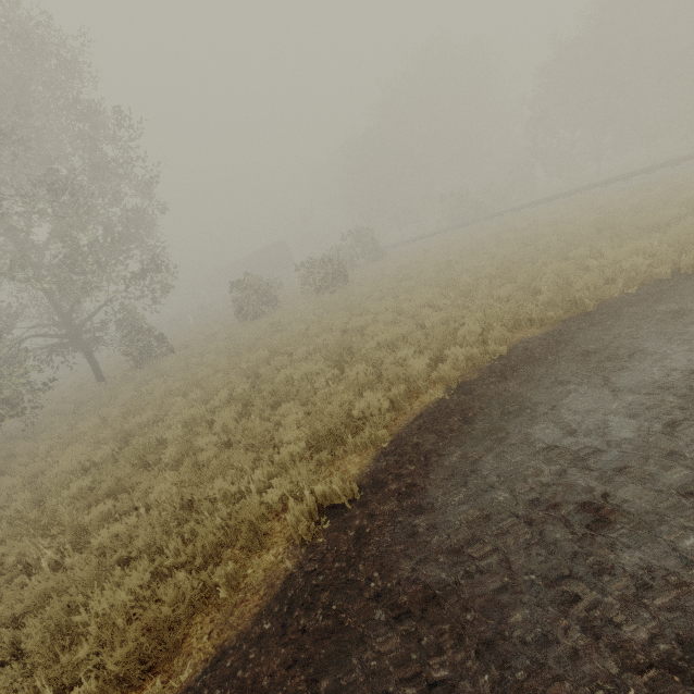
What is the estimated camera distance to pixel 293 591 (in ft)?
12.4

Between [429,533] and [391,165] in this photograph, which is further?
[391,165]

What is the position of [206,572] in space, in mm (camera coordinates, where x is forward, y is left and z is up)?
(4093, 1655, -2648)

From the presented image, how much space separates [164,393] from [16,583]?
8.00m

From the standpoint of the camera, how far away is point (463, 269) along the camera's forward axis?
1450cm

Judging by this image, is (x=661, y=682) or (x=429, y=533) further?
(x=429, y=533)

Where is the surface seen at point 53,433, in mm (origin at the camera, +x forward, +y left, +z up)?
(12152, 10231, -3006)

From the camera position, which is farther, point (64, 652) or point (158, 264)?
point (158, 264)

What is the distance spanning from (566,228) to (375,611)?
15.3 m

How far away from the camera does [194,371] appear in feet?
48.0

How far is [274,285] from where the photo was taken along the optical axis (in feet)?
101

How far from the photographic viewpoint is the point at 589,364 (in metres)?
5.77

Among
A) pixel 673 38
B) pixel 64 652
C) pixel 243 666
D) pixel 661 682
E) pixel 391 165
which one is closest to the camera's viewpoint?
pixel 661 682

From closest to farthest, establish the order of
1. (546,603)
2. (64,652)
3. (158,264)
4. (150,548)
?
(546,603)
(64,652)
(150,548)
(158,264)

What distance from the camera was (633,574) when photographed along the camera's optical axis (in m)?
2.88

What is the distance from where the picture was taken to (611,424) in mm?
4442

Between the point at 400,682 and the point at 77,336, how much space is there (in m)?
20.9

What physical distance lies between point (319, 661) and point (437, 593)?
1201mm

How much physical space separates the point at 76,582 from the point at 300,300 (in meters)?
18.3

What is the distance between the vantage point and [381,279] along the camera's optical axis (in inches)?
758

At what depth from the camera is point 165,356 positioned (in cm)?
1817

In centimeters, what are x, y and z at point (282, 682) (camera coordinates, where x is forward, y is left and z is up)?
(300, 56, -289)
